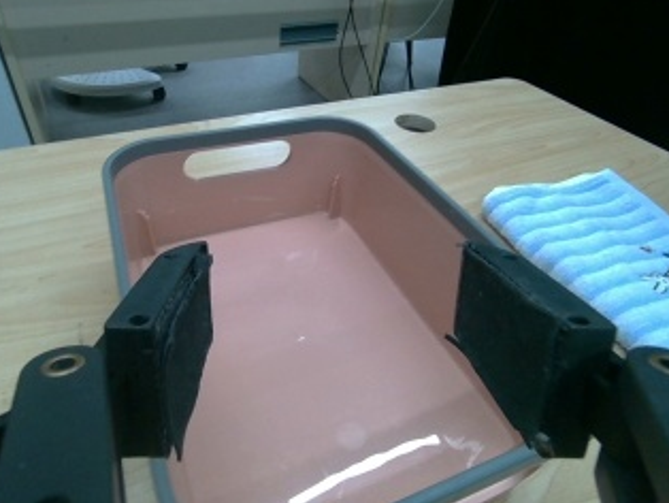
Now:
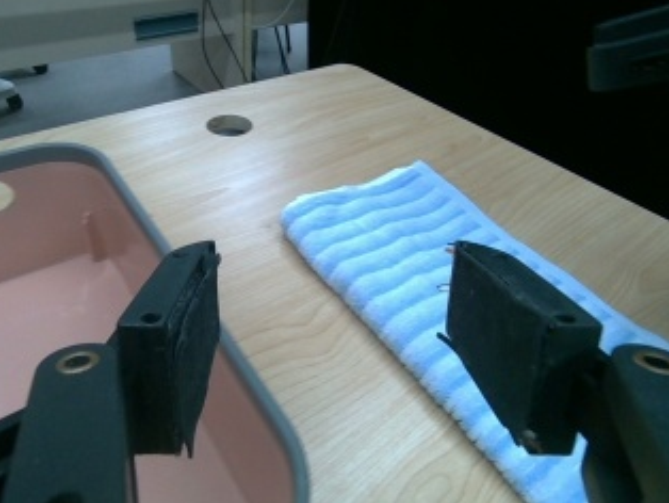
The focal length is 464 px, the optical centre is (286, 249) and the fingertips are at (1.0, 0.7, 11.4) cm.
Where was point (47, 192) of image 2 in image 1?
[313, 155]
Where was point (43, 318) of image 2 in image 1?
[299, 256]
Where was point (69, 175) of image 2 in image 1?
[335, 143]
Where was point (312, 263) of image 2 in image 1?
[515, 243]
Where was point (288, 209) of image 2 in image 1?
[492, 196]
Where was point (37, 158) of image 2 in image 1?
[315, 127]
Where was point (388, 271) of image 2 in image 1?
[591, 257]
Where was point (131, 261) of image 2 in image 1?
[365, 221]
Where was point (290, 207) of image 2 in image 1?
[493, 195]
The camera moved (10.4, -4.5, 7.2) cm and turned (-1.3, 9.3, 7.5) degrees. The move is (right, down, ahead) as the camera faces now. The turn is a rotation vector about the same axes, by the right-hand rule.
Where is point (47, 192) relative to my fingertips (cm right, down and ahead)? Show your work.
Same point in image 1: (313, 155)
Lens distortion: small
Corrected for the turn = (313, 155) rotated by (1.3, -9.3, -7.5) degrees = (224, 146)
Shift in x = 224 - 47 = 177 px
Pixels from centre = 224 - 286 = -62 px
Depth = (focal length * move right - pixels from centre * move ahead) / shift = (464 * 10.4 - (-62) * 7.2) / 177 = (4825.6 - (-446.4)) / 177 = 5272 / 177 = 29.8 cm
Right of the camera = (x - centre x) * depth / focal length = (47 - 286) * 29.8 / 464 = -15.3 cm
Down from the camera = (y - centre y) * depth / focal length = (192 - 249) * 29.8 / 464 = -3.7 cm
Offset = (right, down, depth) - fingertips = (-15.3, -3.7, 29.8) - (1.0, 0.7, 11.4) = (-16.3, -4.4, 18.4) cm
Would closing now pinch that exact spot? no
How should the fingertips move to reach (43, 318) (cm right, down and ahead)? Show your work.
Same point in image 1: (299, 256)
Lens distortion: small
Corrected for the turn = (299, 256) rotated by (1.3, -9.3, -7.5) degrees = (224, 249)
Shift in x = 224 - 43 = 181 px
Pixels from centre = 224 - 286 = -62 px
Depth = (focal length * move right - pixels from centre * move ahead) / shift = (464 * 10.4 - (-62) * 7.2) / 181 = (4825.6 - (-446.4)) / 181 = 5272 / 181 = 29.1 cm
Right of the camera = (x - centre x) * depth / focal length = (43 - 286) * 29.1 / 464 = -15.2 cm
Down from the camera = (y - centre y) * depth / focal length = (318 - 249) * 29.1 / 464 = 4.3 cm
Offset = (right, down, depth) - fingertips = (-15.2, 4.3, 29.1) - (1.0, 0.7, 11.4) = (-16.2, 3.6, 17.7) cm
Would closing now pinch that exact spot? no
